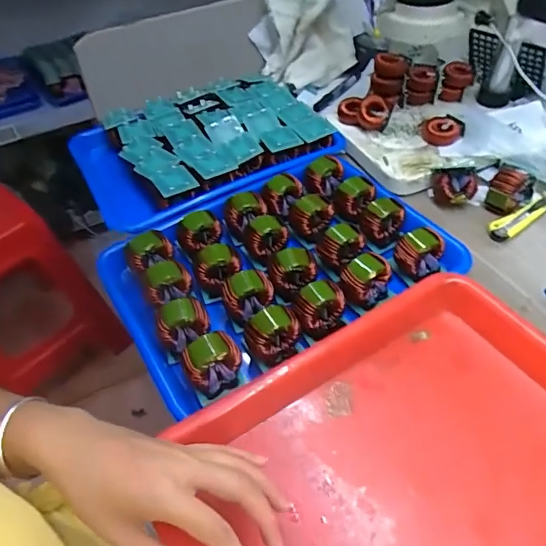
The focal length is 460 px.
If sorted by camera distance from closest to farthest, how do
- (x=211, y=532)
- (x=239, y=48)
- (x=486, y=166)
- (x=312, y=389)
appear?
1. (x=211, y=532)
2. (x=312, y=389)
3. (x=486, y=166)
4. (x=239, y=48)

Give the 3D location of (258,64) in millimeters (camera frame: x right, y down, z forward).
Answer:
(-27, -391, 869)

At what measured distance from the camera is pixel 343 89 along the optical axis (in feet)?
2.554

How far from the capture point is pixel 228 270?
0.472m

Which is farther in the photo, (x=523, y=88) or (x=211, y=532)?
(x=523, y=88)

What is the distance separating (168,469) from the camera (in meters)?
0.277

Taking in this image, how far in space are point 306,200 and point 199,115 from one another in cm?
25.6

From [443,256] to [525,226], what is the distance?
13.4cm

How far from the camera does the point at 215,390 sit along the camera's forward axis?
39.7 cm

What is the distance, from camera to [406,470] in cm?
36.2

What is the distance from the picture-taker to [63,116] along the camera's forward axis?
1.449 metres

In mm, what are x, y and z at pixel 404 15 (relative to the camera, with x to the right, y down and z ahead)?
(145, -285, 514)

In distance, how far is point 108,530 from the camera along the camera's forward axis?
27.2 cm

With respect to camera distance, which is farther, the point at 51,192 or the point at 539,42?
the point at 51,192

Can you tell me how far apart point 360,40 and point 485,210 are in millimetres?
412

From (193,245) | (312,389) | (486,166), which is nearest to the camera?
(312,389)

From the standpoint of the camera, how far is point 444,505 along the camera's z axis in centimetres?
34.4

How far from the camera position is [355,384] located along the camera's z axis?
0.410m

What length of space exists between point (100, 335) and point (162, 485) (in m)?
1.239

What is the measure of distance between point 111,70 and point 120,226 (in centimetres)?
59.9

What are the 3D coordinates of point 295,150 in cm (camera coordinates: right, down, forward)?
(3.0, -16.1, 60.9)

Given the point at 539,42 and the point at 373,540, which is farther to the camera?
the point at 539,42

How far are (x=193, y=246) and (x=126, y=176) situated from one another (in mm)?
191
